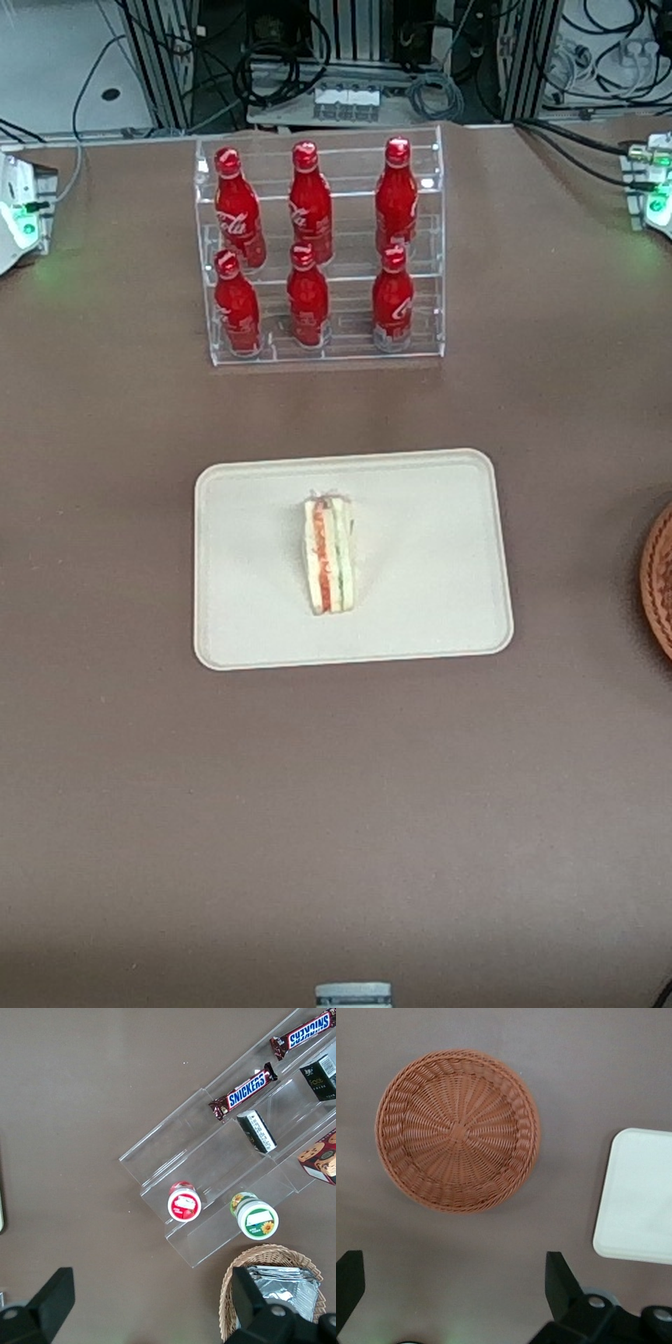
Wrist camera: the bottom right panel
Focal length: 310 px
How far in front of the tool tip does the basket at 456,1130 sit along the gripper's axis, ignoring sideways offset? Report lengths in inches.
17.1
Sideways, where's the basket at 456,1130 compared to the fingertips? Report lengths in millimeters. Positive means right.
-31
